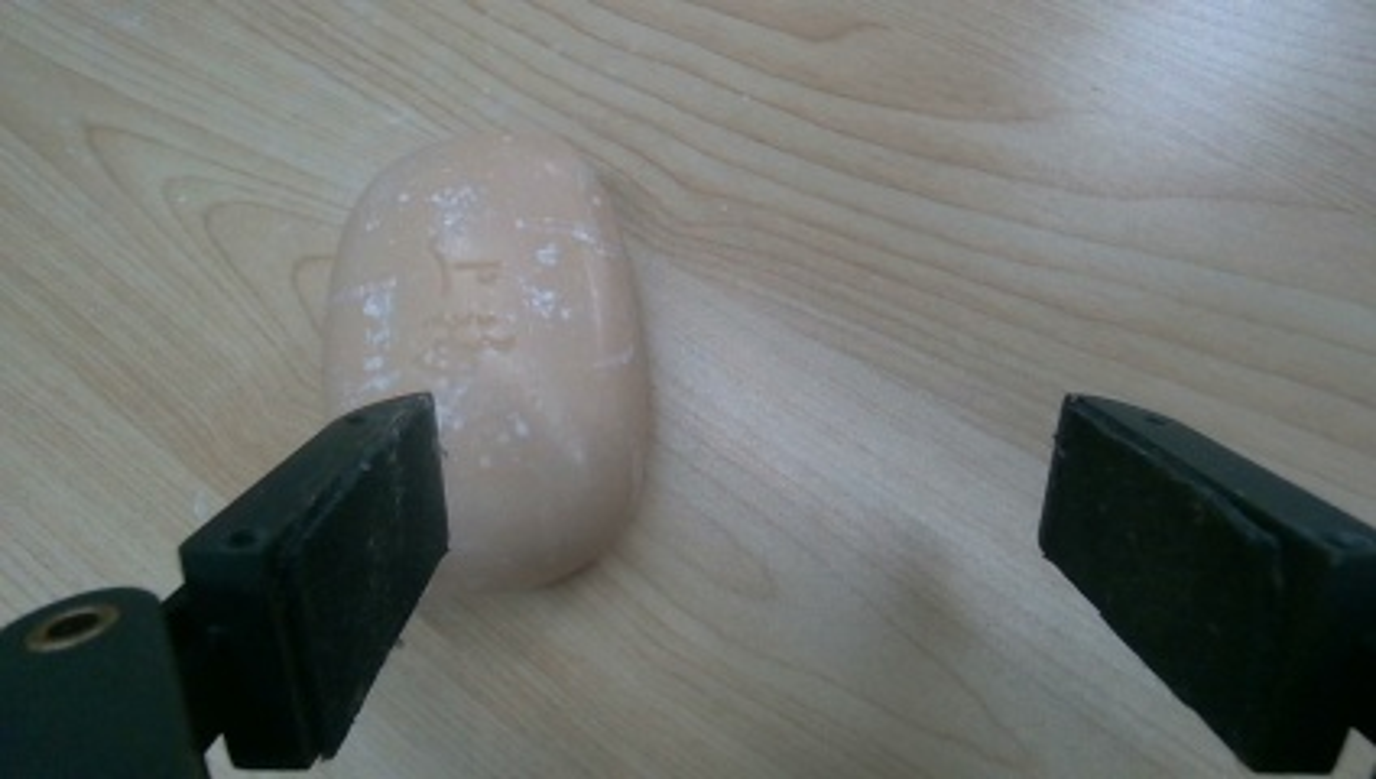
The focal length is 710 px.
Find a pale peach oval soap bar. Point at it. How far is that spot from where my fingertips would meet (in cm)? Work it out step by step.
Where the fingertips would meet: pixel (742, 430), depth ≈ 11.2 cm
Pale peach oval soap bar: pixel (485, 316), depth ≈ 11.9 cm
Forward = object depth - fingertip depth = 11.9 - 11.2 = 0.7 cm
Right of the fingertips ≈ -4.3 cm
Down from the fingertips ≈ -1.9 cm
Distance = √(forward² + right² + down²) = √(0.7² + (-4.3)² + (-1.9)²) = 4.8 cm
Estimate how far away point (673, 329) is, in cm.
14.7
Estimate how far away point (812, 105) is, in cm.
16.8
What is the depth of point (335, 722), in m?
0.066
